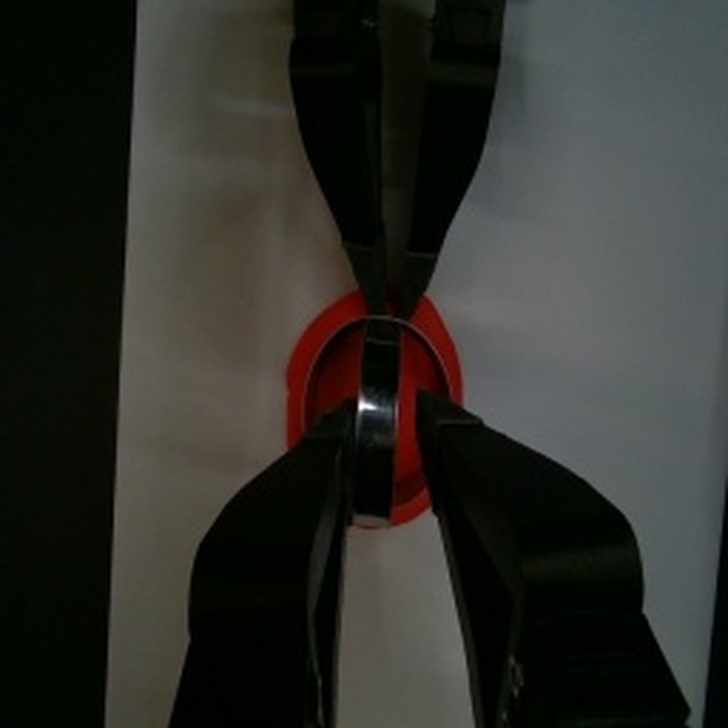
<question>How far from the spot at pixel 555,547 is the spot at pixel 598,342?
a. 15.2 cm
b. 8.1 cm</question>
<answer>a. 15.2 cm</answer>
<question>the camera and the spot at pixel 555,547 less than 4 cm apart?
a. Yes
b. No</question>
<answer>b. No</answer>
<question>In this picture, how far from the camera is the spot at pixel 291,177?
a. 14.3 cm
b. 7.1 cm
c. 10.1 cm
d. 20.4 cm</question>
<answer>d. 20.4 cm</answer>
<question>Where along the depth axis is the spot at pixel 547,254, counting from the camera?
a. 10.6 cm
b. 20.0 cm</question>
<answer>b. 20.0 cm</answer>
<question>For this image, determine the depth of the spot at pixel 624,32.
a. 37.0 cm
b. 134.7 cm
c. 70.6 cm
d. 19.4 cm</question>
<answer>d. 19.4 cm</answer>
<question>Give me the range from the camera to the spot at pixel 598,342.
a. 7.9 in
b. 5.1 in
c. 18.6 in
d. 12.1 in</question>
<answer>a. 7.9 in</answer>
